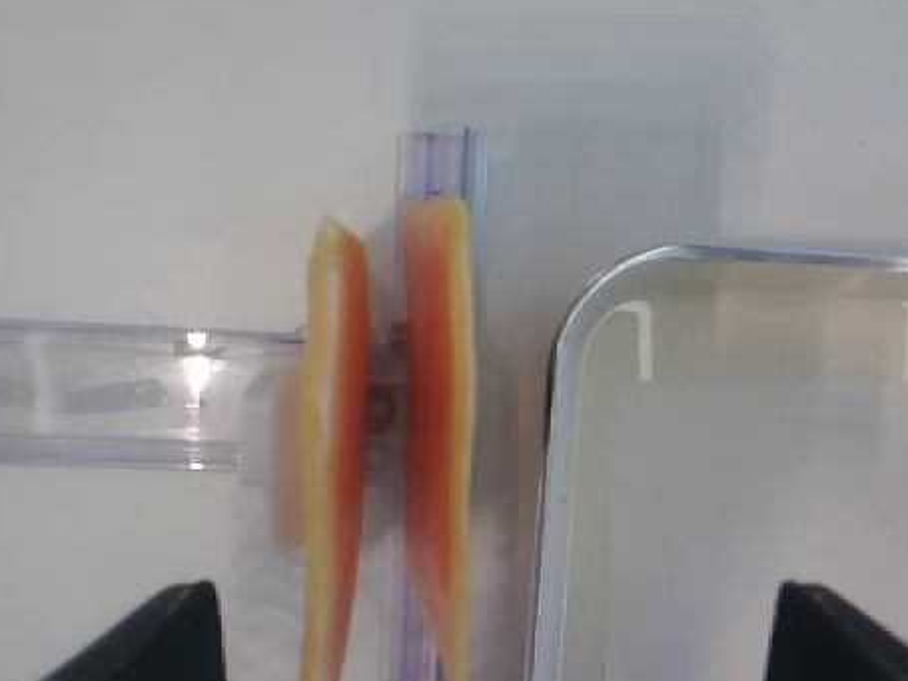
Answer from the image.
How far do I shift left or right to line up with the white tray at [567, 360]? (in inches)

right: 0.8 in

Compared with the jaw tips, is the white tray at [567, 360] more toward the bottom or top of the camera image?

top

